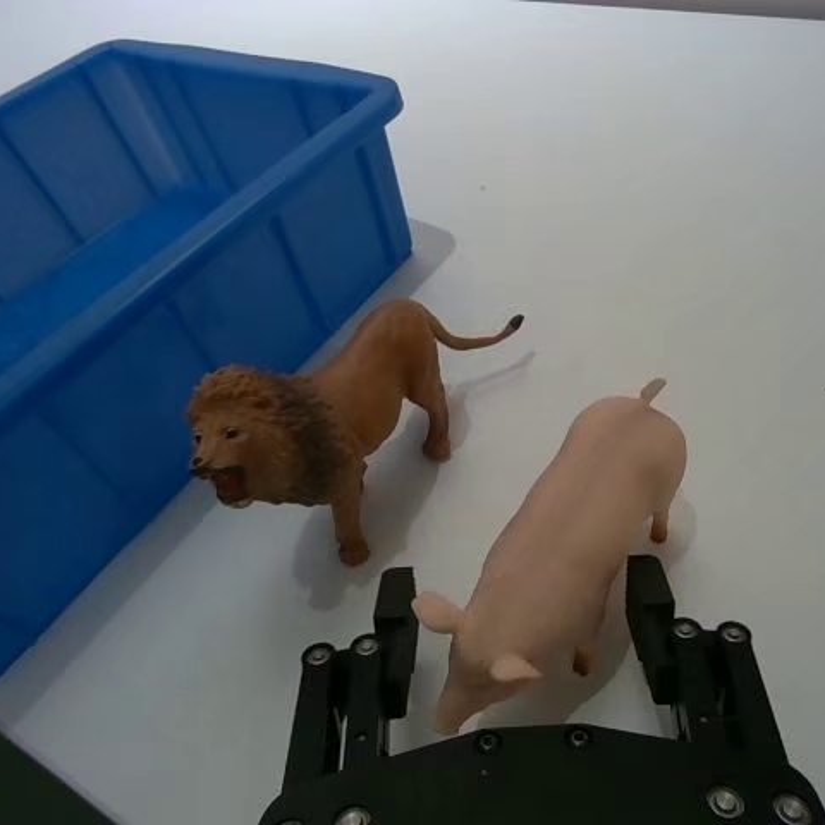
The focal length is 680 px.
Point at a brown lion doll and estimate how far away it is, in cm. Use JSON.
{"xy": [325, 415], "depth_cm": 17.0}
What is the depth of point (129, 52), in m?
0.31
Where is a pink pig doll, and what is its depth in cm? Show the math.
Position in the image: (574, 518)
Edge pixels: (437, 709), (681, 433)
Size in the image = sqrt((681 - 437)^2 + (709 - 433)^2) = 368 px
True size ≈ 9.1 cm
Depth = focal length * true size / size in the image = 680 * 9.1 / 368 = 16.8 cm
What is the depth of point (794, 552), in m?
0.19
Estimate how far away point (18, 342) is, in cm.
28.9
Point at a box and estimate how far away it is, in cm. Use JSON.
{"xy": [129, 293], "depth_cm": 18.4}
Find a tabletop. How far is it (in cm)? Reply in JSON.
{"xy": [815, 258], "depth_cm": 26.6}
